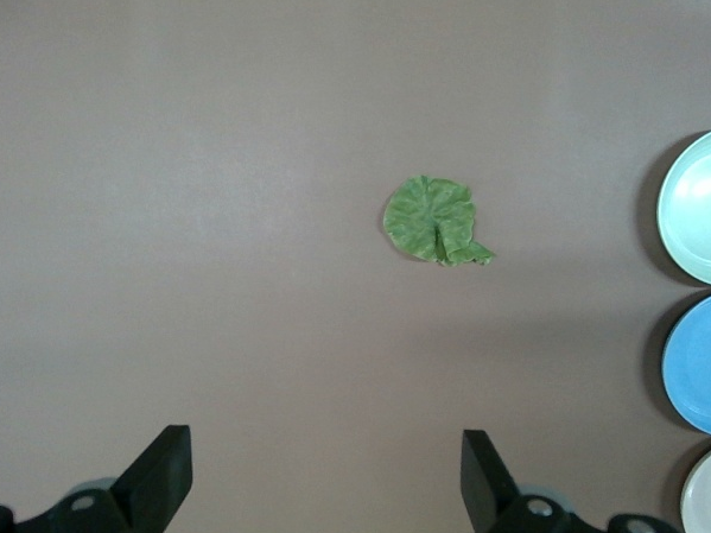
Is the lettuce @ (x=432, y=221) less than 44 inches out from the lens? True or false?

true

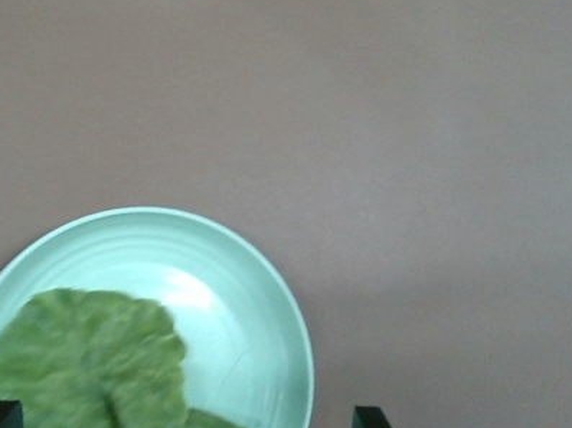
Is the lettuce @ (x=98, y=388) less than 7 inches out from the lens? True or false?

false

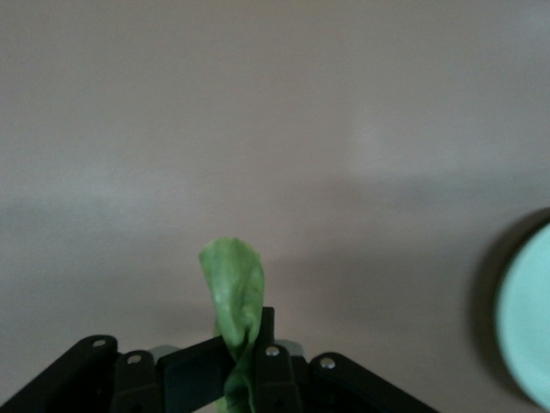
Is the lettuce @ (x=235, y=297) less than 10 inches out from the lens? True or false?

true

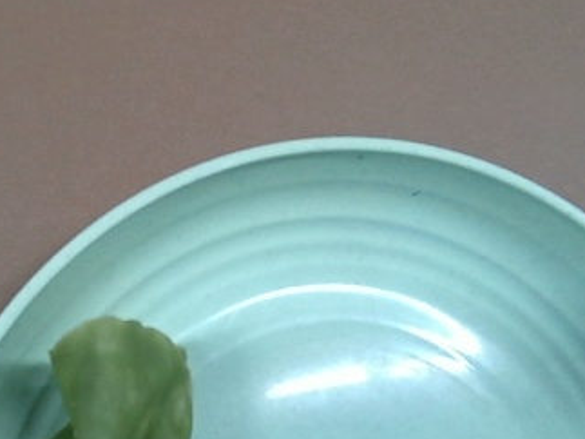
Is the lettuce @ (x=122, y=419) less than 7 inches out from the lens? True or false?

true

